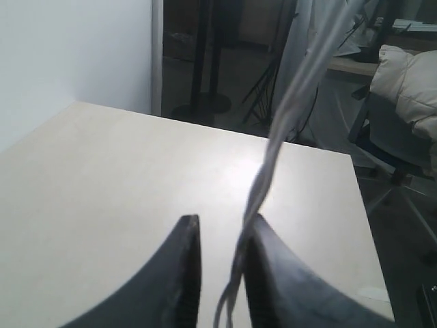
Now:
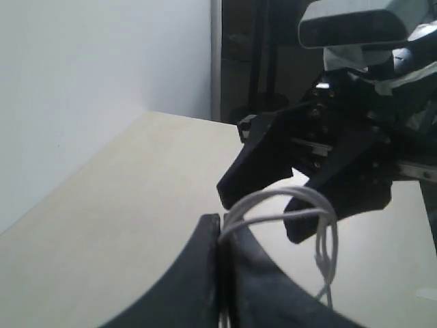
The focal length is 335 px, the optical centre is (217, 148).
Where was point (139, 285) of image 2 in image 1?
[57, 301]
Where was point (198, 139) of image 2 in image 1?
[135, 133]
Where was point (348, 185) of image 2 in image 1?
moved
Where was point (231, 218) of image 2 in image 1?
on the gripper
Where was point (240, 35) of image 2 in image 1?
[183, 34]
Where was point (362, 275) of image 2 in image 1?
hidden
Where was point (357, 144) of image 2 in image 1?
moved
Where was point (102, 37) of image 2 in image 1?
[21, 10]
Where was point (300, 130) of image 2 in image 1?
moved
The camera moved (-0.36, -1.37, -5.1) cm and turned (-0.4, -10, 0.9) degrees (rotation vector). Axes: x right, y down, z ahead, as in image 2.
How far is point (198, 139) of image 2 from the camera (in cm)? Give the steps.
In image 1: (135, 133)
Lens distortion: small
Without the rotation = (135, 133) rotated by (0.4, 10, -0.9) degrees = (195, 132)
Disparity in y = 132 − 139 = -7 px, too small to triangulate
Depth by eye ≈ 84.1 cm
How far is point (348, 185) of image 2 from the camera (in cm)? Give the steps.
In image 1: it moved, so can't triangulate
Depth by eye ≈ 19.8 cm
